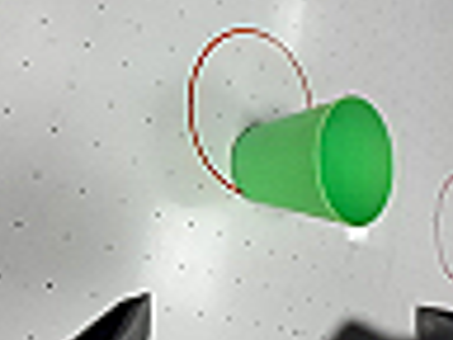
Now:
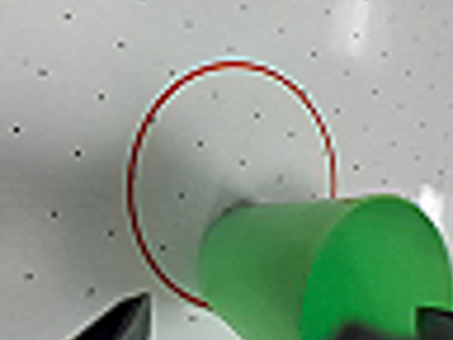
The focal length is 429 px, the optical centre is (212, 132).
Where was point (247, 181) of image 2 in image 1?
[257, 109]
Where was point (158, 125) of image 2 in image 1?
[205, 67]
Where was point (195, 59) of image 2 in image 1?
[224, 25]
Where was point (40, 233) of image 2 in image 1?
[140, 132]
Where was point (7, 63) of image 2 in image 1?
[118, 21]
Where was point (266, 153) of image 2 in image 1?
[269, 92]
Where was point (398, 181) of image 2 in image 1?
hidden
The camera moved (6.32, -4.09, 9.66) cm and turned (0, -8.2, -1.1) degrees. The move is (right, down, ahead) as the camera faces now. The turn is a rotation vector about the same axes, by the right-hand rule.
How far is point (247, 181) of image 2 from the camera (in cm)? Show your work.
Match in image 1: (257, 109)
Lens distortion: small
Corrected for the turn = (257, 109) rotated by (0, 8.2, 1.1) degrees = (321, 110)
Disparity in x = 321 - 247 = 74 px
Pixels from centre = 321 - 212 = 109 px
Depth = (focal length × move right - pixels from centre × move ahead) / disparity = (429 × 6.32 - 109 × 9.66) / 74 = (2711.28 - 1052.94) / 74 = 1658.34 / 74 = 22.4 cm
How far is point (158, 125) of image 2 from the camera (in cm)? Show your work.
Match in image 1: (205, 67)
Lens distortion: small
Corrected for the turn = (205, 67) rotated by (0, 8.2, 1.1) degrees = (268, 67)
Disparity in x = 268 - 158 = 110 px
Pixels from centre = 268 - 212 = 56 px
Depth = (focal length × move right - pixels from centre × move ahead) / disparity = (429 × 6.32 - 56 × 9.66) / 110 = (2711.28 - 540.96) / 110 = 2170.32 / 110 = 19.7 cm
